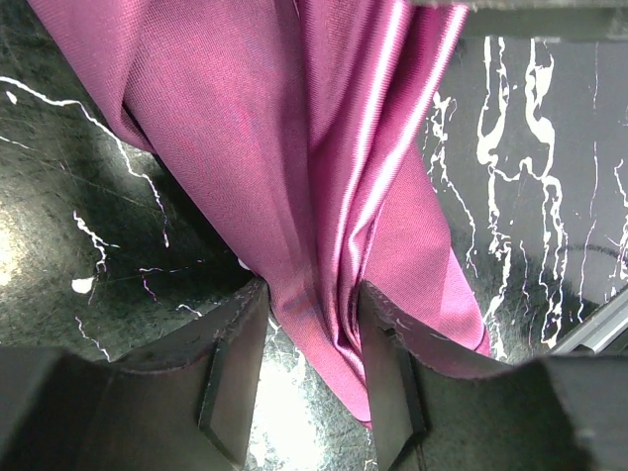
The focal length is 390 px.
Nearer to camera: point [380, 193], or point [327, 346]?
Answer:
point [380, 193]
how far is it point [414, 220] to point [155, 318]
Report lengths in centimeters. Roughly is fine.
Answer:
11cm
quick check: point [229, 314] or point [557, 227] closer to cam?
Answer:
point [229, 314]
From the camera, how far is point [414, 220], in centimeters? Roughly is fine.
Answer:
16cm
